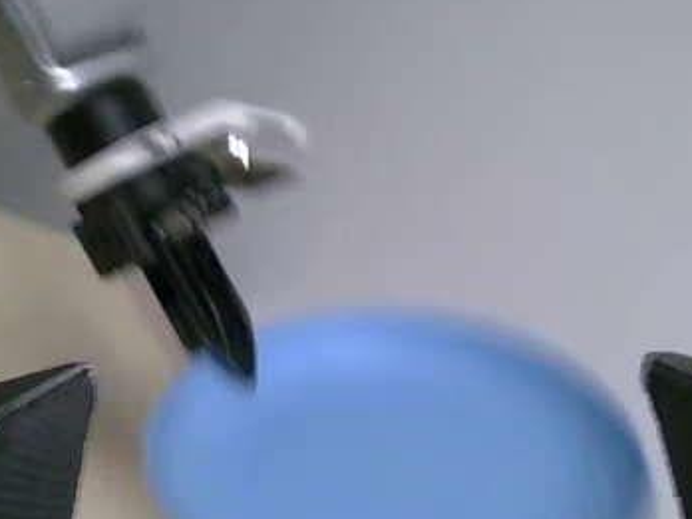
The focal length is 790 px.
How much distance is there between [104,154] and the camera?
0.34m

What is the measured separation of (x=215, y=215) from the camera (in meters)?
0.35

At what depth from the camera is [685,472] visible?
9.4 cm

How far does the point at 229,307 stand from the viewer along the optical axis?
1.157ft

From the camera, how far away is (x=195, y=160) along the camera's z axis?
1.152 feet

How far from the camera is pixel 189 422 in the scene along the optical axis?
33.9 centimetres

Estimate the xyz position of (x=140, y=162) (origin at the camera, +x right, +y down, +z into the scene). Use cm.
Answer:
(-8.8, -4.1, 33.8)

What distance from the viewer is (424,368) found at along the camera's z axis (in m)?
0.39

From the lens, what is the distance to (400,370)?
1.270 ft

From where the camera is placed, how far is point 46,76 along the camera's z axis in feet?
1.09

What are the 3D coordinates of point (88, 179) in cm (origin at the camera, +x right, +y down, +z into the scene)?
(-10.9, -3.4, 33.3)

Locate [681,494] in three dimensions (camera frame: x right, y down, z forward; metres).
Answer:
(0.041, 0.029, 0.096)
